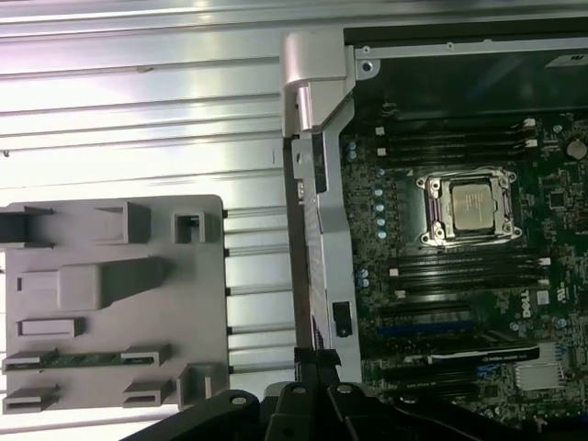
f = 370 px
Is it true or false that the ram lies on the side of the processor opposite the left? False
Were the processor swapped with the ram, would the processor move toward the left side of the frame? Yes
